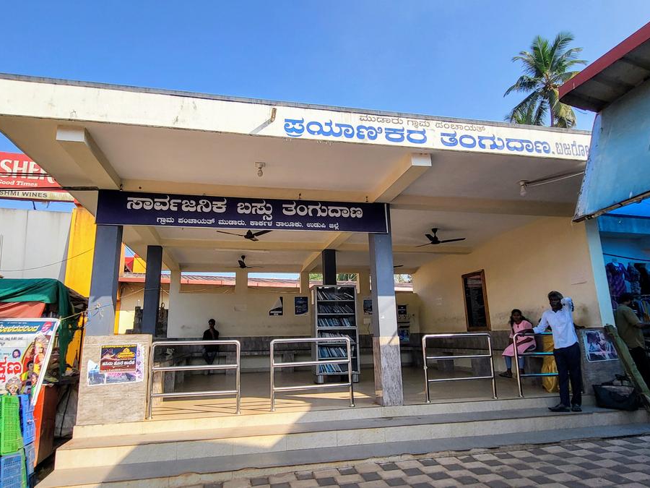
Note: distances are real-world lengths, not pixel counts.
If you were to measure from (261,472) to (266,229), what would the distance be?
314 cm

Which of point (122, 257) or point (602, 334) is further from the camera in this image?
point (122, 257)

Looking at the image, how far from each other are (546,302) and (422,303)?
521 cm

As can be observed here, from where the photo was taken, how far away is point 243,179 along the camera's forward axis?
5.79 m

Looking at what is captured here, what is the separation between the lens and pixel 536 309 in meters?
7.90

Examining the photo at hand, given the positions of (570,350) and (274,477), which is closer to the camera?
(274,477)

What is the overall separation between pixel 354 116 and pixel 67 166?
3542 millimetres

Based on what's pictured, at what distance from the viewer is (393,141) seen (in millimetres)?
4875

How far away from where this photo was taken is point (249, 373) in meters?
10.3

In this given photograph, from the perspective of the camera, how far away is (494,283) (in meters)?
9.33

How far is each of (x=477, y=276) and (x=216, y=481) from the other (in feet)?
26.0

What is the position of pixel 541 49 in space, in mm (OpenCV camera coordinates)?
(10236, -9199, 20007)

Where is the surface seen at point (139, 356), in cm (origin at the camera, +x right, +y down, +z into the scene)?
(-220, 133, 499)

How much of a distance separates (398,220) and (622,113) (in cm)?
443

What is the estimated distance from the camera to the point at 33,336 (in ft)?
16.5

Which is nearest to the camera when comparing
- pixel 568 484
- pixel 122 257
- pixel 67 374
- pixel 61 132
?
pixel 568 484

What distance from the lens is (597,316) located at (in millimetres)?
6577

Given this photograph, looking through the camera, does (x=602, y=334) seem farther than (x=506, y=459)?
Yes

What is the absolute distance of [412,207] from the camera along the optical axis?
666 cm

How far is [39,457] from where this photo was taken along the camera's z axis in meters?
4.82

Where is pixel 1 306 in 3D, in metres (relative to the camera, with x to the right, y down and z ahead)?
(-4.14, 0.79, 5.37)

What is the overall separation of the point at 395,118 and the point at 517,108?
18.6 meters

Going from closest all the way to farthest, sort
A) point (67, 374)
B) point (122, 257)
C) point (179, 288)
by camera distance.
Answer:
point (67, 374) < point (179, 288) < point (122, 257)
